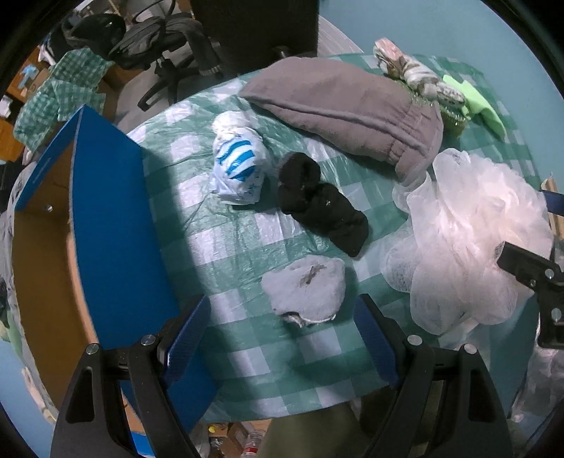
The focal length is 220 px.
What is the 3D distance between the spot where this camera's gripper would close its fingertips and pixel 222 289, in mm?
80

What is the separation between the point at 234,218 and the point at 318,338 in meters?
0.132

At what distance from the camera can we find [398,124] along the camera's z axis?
13.7cm

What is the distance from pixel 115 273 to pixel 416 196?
0.227 meters

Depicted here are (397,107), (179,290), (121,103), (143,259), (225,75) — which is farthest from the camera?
(121,103)

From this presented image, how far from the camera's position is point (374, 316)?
0.291 ft

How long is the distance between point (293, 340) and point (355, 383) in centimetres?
8.0

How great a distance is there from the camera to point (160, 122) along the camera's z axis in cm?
21.8

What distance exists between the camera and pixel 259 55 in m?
0.781

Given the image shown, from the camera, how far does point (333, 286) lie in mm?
142

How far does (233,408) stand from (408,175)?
0.278 metres

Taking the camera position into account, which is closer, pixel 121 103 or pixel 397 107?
pixel 397 107

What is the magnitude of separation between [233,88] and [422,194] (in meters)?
0.234

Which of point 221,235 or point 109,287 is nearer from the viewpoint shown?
point 109,287

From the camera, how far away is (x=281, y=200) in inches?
6.12

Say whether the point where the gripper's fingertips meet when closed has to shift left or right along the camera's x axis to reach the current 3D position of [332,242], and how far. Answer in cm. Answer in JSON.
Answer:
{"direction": "right", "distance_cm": 4.5}

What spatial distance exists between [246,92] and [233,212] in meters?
0.127

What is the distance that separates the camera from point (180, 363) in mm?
68

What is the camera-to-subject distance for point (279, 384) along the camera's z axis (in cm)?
17.3

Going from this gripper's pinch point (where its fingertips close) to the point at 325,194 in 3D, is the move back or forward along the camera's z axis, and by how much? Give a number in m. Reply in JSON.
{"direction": "forward", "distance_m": 0.023}

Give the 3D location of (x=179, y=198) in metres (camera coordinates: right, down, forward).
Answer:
(-0.104, -0.040, 0.203)

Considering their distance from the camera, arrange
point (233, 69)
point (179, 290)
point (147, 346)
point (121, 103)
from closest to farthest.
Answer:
point (147, 346), point (179, 290), point (233, 69), point (121, 103)

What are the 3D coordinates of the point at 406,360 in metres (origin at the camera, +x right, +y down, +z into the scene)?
(0.046, 0.045, 0.061)

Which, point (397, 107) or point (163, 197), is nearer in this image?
point (397, 107)

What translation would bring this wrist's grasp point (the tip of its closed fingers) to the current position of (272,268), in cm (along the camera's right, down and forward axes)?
(-0.7, -0.8, 5.7)

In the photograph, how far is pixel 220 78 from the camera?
3.325ft

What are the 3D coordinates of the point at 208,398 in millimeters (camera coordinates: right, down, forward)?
(-69, 153, 155)
